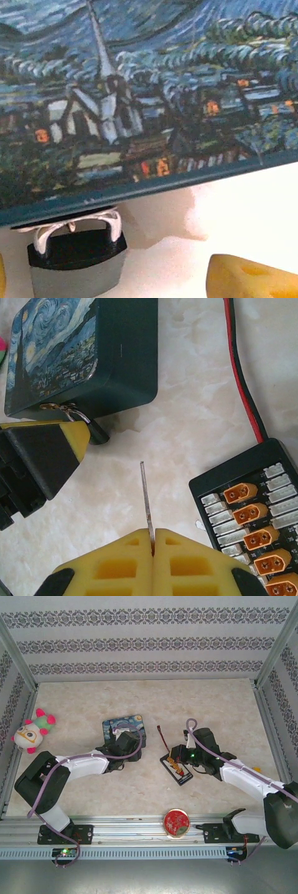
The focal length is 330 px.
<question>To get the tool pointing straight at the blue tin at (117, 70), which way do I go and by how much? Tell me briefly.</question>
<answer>It needs 0.002 m right and 0.057 m up.</answer>
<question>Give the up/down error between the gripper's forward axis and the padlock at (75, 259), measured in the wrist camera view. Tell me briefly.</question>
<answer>0.008 m up.</answer>
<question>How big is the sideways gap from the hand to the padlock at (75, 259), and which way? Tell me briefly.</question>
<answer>Roughly 0.008 m left.</answer>
